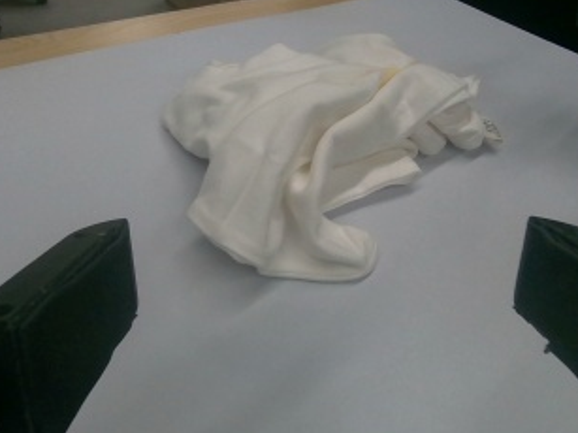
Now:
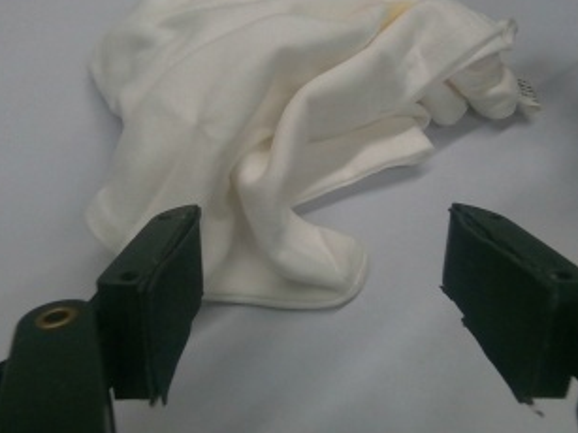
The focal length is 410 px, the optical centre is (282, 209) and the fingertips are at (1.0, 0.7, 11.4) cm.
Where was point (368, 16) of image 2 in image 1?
[370, 80]
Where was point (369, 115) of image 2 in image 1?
[373, 148]
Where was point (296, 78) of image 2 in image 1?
[325, 123]
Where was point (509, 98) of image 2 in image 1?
[477, 134]
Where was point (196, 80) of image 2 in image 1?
[262, 125]
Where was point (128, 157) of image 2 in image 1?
[219, 174]
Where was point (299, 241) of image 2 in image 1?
[330, 234]
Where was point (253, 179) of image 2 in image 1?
[300, 190]
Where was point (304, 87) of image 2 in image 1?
[329, 129]
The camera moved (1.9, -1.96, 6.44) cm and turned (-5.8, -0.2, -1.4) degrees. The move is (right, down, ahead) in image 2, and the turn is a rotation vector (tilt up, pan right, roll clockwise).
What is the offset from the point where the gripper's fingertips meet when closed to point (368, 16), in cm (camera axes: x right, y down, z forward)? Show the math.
In image 1: (370, 80)
Lens distortion: small
Corrected for the turn = (370, 80) rotated by (5.8, 0.2, 1.4) degrees = (379, 35)
Parallax in y = 35 - 16 = 19 px
Pixels from centre = 35 - 209 = -174 px
Depth = (focal length * move down - pixels from centre * move ahead) / parallax = (410 * (-1.96) - (-174) * 6.44) / 19 = (-803.6 - (-1120.56)) / 19 = 316.96 / 19 = 16.7 cm
Right of the camera = (x - centre x) * depth / focal length = (368 - 282) * 16.7 / 410 = 3.5 cm
Down from the camera = (y - centre y) * depth / focal length = (16 - 209) * 16.7 / 410 = -7.9 cm
Offset = (right, down, depth) - fingertips = (3.5, -7.9, 16.7) - (1.0, 0.7, 11.4) = (2.5, -8.6, 5.3) cm
Is that point where the fingertips would close? no
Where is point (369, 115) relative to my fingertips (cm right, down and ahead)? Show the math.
In image 1: (373, 148)
Lens distortion: small
Corrected for the turn = (373, 148) rotated by (5.8, 0.2, 1.4) degrees = (378, 107)
Parallax in x = 378 - 369 = 9 px, too small to triangulate
Depth by eye ≈ 17.6 cm
Right of the camera = (x - centre x) * depth / focal length = (369 - 282) * 17.6 / 410 = 3.7 cm
Down from the camera = (y - centre y) * depth / focal length = (115 - 209) * 17.6 / 410 = -4.0 cm
Offset = (right, down, depth) - fingertips = (3.7, -4.0, 17.6) - (1.0, 0.7, 11.4) = (2.7, -4.7, 6.2) cm
Is that point where the fingertips would close? no
